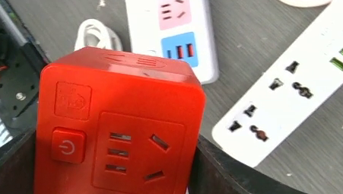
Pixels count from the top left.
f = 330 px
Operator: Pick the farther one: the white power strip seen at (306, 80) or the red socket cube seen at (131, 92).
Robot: The white power strip
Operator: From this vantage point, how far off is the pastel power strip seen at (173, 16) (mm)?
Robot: 323 millimeters
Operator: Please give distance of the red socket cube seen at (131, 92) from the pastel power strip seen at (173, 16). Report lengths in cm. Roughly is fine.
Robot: 22 centimeters
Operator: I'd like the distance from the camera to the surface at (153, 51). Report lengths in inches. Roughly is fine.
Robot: 13 inches
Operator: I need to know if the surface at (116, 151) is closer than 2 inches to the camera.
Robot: No
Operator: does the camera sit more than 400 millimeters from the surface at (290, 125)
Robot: No
